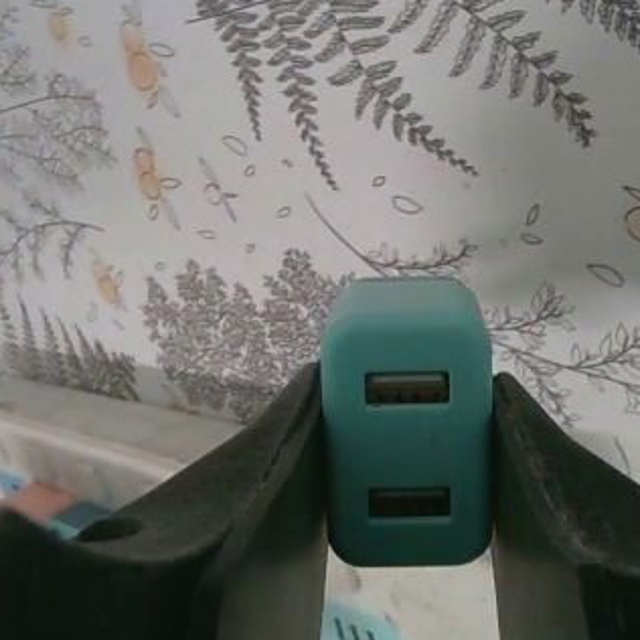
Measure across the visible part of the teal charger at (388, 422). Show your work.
Real size ≈ 2.4 cm
Opposite edges: (325, 422), (489, 422)
Apparent size = 489 − 325 = 164 px
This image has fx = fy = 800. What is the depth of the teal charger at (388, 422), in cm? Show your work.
Distance = focal length × real size / apparent size = 800 × 2.4 / 164 = 11.7 cm
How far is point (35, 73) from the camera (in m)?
0.270
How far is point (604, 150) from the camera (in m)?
0.154
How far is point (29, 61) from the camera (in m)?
0.269
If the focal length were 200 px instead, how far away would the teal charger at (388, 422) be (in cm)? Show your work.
Distance = focal length × real size / apparent size = 200 × 2.4 / 164 = 2.9 cm
